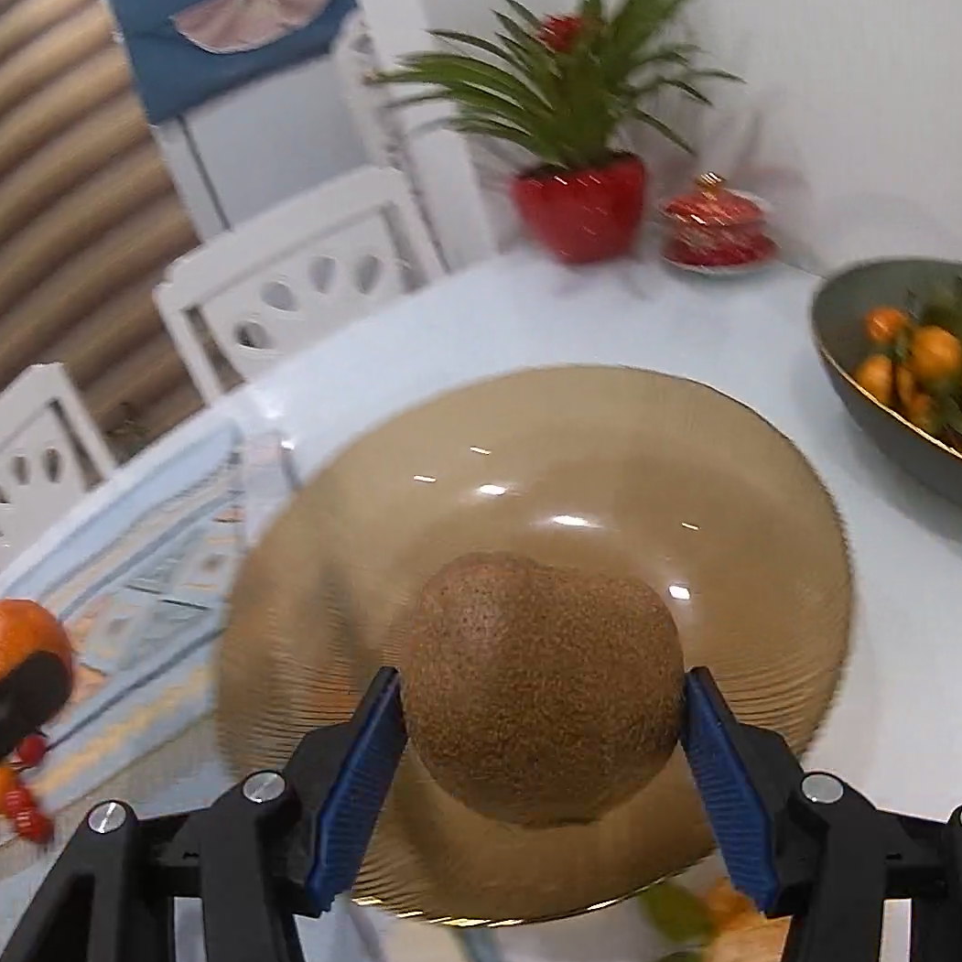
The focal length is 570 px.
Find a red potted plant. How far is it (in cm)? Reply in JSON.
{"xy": [557, 88], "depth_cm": 42.3}
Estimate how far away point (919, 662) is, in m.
0.219
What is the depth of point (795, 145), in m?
0.403
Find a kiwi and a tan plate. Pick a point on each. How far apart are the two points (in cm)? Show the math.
Kiwi: pixel (542, 678), depth ≈ 10.0 cm
Tan plate: pixel (649, 476), depth ≈ 29.1 cm
Offset in the image plane ≈ 8.0 cm
Depth offset = 29.1 − 10.0 = 19.1 cm
Straight-line distance = √(offset in the image plane² + depth offset²) = √(8.0² + 19.1²) = 20.7 cm
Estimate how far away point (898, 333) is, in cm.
29.9
